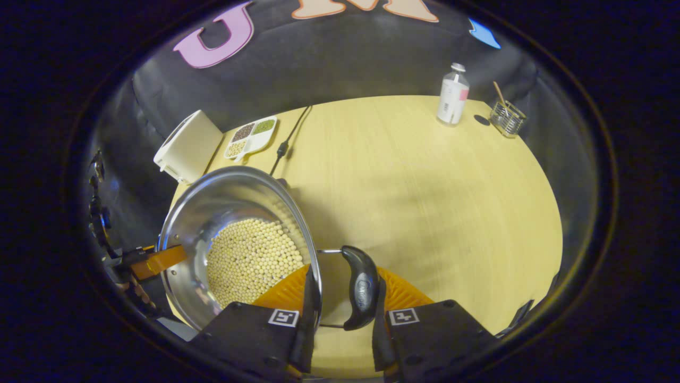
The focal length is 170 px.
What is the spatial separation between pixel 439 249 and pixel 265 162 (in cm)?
38.9

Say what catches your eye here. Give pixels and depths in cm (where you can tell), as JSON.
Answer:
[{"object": "small bottle", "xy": [451, 96], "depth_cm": 24.9}, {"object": "wire holder", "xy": [507, 119]}]

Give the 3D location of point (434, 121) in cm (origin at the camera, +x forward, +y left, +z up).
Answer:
(34.5, -23.7, 21.2)

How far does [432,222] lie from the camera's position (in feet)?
0.78

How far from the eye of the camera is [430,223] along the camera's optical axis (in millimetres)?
237

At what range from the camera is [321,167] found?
0.32 m

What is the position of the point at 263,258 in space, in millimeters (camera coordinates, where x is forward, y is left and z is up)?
(198, 103, -95)

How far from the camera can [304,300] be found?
3.27 inches

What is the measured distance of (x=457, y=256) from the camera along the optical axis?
7.99 inches

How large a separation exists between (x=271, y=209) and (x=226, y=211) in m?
0.09

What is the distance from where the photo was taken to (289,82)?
347mm

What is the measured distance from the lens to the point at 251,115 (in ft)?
1.40

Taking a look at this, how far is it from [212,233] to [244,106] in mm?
418

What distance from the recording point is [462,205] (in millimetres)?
240

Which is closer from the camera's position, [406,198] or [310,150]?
[406,198]

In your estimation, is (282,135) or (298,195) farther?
(282,135)

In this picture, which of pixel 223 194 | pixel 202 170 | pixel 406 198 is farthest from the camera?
pixel 202 170

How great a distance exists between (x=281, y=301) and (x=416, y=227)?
0.22 metres
